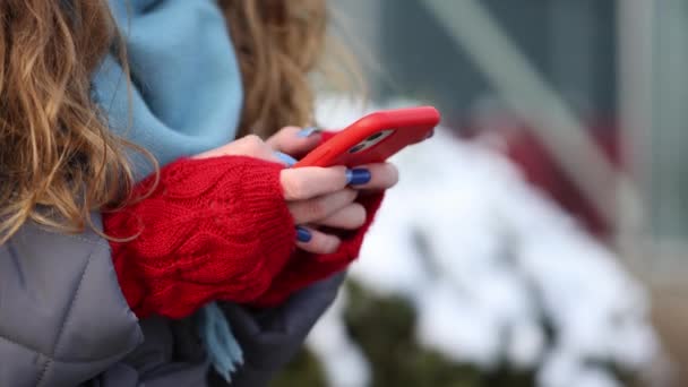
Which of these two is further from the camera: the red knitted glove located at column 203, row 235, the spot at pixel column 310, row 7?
spot at pixel column 310, row 7
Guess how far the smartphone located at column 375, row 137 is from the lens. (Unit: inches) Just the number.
44.0
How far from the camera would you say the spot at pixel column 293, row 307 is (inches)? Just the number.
50.2
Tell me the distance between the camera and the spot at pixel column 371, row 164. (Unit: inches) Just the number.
46.1
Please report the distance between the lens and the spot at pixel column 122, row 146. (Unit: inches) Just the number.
44.0
